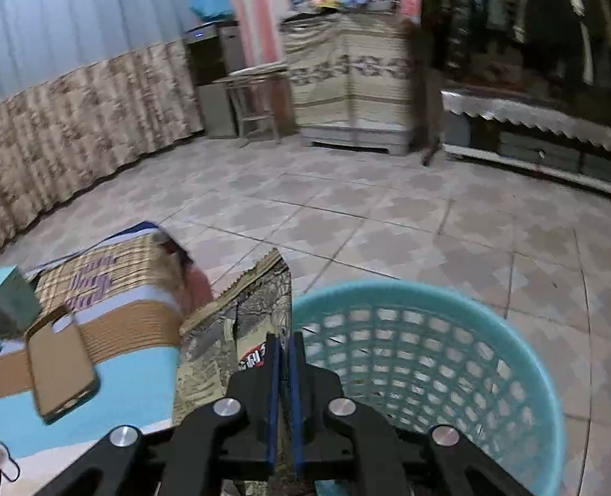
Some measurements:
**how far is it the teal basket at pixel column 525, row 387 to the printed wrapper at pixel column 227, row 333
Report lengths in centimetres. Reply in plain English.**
Taking depth into account, the teal basket at pixel column 525, row 387 and the printed wrapper at pixel column 227, row 333 are 20.8 centimetres apart.

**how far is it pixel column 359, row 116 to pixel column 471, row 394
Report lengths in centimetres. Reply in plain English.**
Taking depth into account, pixel column 359, row 116 and pixel column 471, row 394 are 186.1 centimetres apart.

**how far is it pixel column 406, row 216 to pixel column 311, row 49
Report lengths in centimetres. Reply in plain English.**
Taking depth into account, pixel column 406, row 216 and pixel column 311, row 49 are 119.7 centimetres apart.

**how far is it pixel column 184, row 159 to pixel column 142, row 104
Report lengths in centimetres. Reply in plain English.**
Taking depth into account, pixel column 184, row 159 and pixel column 142, row 104 are 65.7 centimetres apart.

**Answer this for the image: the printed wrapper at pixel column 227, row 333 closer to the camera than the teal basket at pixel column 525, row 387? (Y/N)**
Y.

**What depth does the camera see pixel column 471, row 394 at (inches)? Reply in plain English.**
Pixel column 471, row 394 sits 9.8 inches from the camera.

